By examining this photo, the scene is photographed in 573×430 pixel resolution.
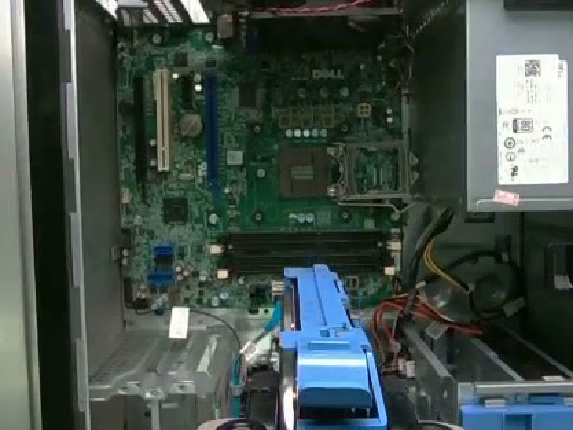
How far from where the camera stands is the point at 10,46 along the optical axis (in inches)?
18.68

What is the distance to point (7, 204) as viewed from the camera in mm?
486

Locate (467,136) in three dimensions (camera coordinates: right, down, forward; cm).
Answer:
(10.9, -4.7, 32.5)

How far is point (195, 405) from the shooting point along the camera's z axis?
0.339 m

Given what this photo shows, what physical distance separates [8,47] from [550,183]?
0.452 meters

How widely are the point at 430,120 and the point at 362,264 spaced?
5.44 inches

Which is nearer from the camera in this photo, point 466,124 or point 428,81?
point 466,124

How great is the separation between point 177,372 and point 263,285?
12.6 cm

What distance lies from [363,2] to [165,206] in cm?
24.7

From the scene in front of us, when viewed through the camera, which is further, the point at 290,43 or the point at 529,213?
the point at 529,213

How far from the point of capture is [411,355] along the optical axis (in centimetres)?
44.3

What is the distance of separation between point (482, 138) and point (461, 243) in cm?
17.9

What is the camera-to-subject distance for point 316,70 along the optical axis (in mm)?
460

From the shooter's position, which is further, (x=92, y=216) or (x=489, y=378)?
(x=92, y=216)

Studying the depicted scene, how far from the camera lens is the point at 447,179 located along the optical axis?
1.207 feet

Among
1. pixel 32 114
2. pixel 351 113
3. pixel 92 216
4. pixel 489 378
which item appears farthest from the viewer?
pixel 351 113

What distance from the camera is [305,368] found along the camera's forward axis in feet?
0.434

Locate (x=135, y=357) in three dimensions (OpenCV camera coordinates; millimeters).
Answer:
(-112, 106, 405)

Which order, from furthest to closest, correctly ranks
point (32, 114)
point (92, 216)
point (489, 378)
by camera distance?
point (92, 216), point (489, 378), point (32, 114)

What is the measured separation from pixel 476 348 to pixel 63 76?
13.74 inches

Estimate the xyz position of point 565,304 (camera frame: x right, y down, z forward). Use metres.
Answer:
(0.200, 0.064, 0.391)

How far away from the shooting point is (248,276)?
1.556 feet

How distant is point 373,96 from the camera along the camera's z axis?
0.462m
